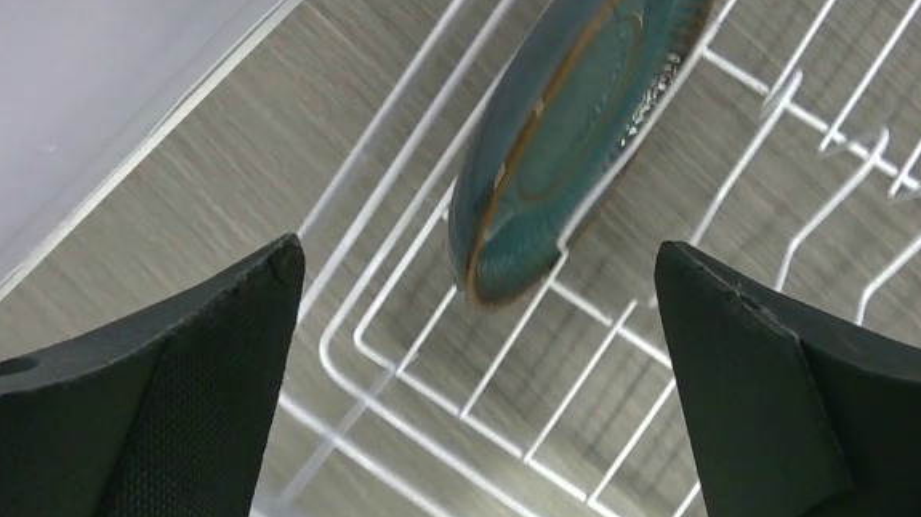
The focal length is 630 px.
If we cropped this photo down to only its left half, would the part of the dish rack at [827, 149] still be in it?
No.
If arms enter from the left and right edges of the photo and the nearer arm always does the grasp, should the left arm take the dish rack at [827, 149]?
No.
